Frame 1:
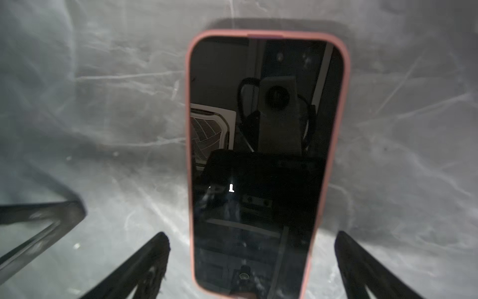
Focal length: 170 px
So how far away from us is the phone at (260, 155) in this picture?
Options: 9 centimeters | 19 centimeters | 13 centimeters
9 centimeters
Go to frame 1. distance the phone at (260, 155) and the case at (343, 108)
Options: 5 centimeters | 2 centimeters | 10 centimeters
5 centimeters
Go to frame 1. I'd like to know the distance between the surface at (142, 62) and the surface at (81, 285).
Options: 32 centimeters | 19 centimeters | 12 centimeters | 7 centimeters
19 centimeters
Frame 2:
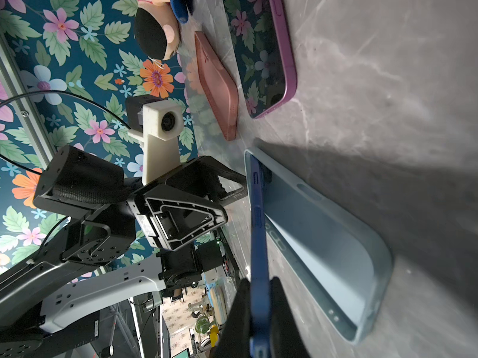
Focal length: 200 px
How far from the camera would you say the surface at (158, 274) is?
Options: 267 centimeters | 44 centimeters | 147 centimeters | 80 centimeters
44 centimeters
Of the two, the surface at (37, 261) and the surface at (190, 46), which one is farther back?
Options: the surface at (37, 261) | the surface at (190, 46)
the surface at (190, 46)
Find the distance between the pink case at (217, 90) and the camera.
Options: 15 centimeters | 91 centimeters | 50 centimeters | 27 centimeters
27 centimeters
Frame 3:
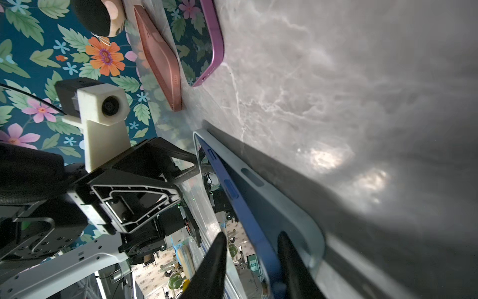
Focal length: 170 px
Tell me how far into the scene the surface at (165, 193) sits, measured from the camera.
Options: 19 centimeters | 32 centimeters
19 centimeters
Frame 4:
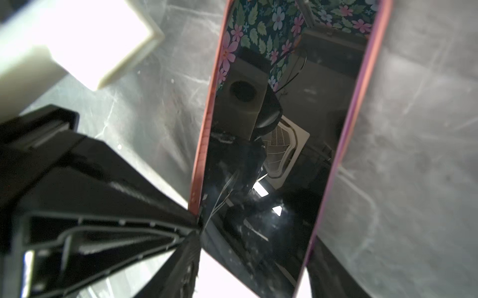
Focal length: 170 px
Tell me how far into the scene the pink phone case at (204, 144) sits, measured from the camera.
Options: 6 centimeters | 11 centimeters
11 centimeters
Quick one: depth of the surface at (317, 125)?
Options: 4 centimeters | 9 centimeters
9 centimeters
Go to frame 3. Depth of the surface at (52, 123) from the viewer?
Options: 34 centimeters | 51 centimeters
51 centimeters
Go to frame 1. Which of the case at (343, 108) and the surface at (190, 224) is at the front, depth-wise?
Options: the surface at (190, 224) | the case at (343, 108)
the case at (343, 108)
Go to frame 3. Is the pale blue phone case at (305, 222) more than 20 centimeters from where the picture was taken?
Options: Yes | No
No
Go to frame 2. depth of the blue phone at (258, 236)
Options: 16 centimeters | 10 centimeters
10 centimeters
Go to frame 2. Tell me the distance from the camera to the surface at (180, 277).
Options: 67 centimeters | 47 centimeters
47 centimeters
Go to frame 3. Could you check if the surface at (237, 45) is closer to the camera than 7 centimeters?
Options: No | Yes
No
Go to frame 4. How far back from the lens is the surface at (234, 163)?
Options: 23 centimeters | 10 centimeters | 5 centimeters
10 centimeters
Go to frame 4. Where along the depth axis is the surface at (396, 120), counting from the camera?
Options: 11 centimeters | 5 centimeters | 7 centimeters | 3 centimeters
7 centimeters
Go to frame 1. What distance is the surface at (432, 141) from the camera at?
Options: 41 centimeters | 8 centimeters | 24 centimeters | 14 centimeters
8 centimeters
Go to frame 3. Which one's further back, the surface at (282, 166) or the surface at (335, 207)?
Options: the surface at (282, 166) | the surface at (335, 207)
the surface at (282, 166)
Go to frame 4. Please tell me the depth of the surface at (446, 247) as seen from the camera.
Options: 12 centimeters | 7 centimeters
7 centimeters
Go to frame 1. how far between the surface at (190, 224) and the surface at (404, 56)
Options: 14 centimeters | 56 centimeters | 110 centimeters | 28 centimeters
14 centimeters
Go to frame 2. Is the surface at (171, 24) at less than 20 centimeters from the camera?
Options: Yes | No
No
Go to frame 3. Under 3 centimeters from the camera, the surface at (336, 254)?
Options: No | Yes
No
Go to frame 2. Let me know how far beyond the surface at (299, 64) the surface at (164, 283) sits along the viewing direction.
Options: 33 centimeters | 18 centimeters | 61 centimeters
33 centimeters
